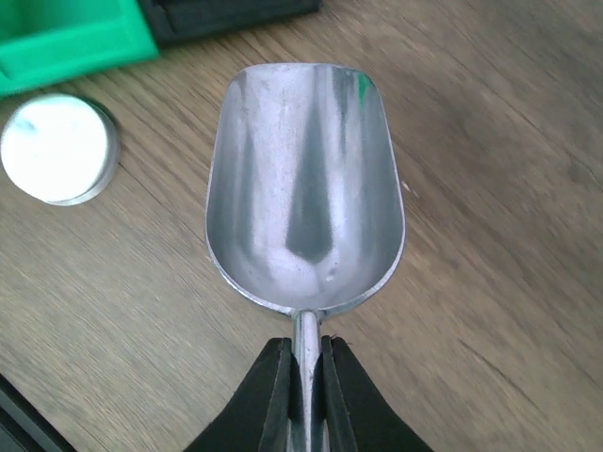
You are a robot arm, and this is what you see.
Next, the distance between the surface at column 65, row 288 and the surface at column 434, row 227. -> 28.5 cm
Report the depth value at the surface at column 277, row 352. -> 8.0 cm
What's the range from the camera to the surface at column 602, row 324? -> 26.3 cm
Tell me how far into the scene the surface at column 434, row 227 sits, measured from the camera. -> 27.3 cm
how far between the surface at column 426, row 169 and the surface at column 277, row 352 -> 23.2 cm
How far is the surface at column 365, row 359 to the surface at column 462, row 300? -> 8.3 cm
